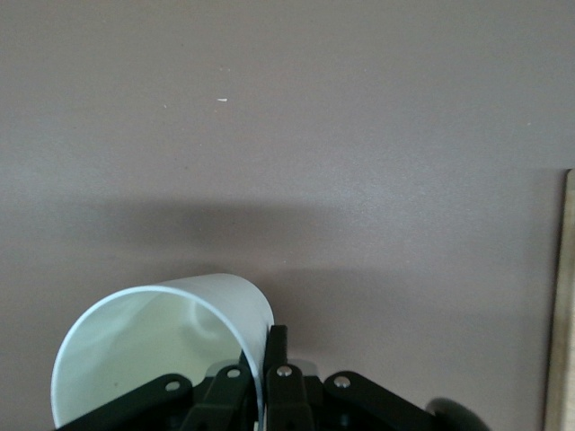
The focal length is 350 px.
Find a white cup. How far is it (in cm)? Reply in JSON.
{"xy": [184, 325], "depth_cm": 21.3}
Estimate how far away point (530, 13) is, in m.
0.224
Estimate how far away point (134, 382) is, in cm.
16.5
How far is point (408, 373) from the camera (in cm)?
23.1
